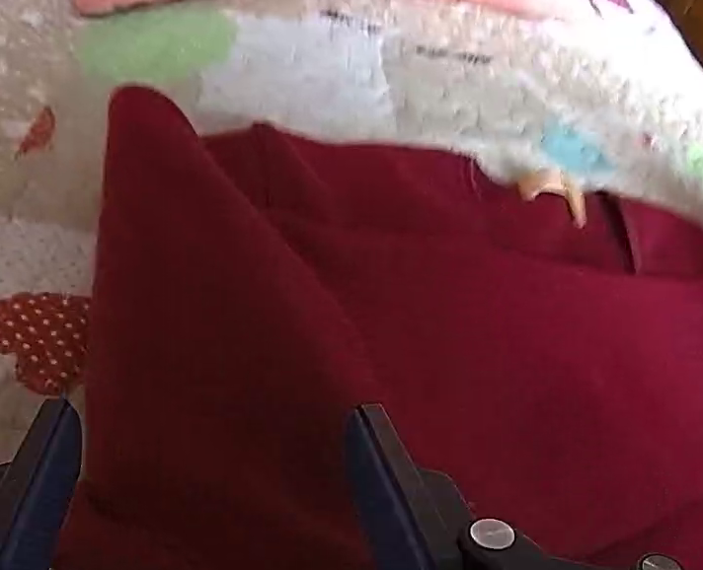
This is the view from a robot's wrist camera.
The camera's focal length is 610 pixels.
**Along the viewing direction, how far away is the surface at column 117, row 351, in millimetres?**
142

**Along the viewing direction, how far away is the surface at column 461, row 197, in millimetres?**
245

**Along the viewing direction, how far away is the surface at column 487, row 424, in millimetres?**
183

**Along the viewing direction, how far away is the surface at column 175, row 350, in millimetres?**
145

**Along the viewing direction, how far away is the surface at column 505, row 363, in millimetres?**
199

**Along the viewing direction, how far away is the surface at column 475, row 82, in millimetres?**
329

